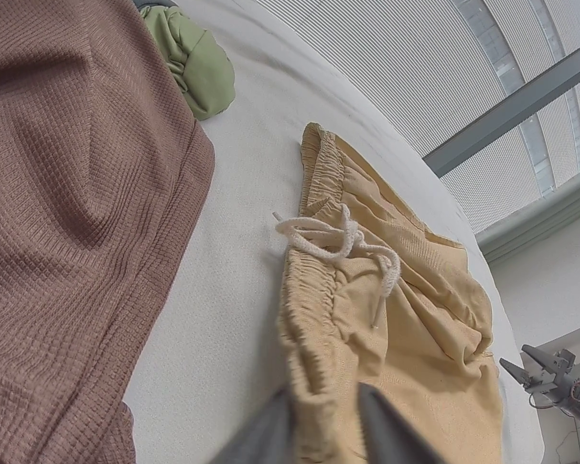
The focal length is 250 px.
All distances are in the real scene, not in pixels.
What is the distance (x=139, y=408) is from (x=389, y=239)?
0.669 ft

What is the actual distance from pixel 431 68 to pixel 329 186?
4.108 feet

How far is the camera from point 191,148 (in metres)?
0.168

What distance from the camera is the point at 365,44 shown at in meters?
0.949

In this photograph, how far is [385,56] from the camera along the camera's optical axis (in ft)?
3.194

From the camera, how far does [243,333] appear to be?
13.2 centimetres

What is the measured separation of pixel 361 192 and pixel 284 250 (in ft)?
0.296

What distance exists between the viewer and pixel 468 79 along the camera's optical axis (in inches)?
37.99

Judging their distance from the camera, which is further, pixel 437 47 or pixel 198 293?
pixel 437 47

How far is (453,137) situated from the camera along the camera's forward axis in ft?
3.987

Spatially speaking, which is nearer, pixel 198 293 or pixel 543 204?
pixel 198 293

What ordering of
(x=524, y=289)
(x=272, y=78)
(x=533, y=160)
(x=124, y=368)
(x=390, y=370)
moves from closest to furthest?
(x=124, y=368) < (x=390, y=370) < (x=272, y=78) < (x=533, y=160) < (x=524, y=289)

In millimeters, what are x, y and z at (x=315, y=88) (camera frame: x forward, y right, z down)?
(460, 44, -288)

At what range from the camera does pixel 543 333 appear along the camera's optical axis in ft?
3.623

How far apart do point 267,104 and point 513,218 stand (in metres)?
1.949

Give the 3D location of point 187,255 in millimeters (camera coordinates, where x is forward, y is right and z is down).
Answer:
(138, -59, 12)

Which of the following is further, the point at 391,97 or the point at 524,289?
the point at 524,289

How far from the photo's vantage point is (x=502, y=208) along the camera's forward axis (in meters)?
1.385

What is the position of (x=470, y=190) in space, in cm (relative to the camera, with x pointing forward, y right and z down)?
(135.1, 116.2, -29.6)

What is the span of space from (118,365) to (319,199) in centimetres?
17.3

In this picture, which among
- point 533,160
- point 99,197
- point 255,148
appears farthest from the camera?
point 533,160

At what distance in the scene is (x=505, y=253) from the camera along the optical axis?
1.512 metres

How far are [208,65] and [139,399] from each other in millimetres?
240
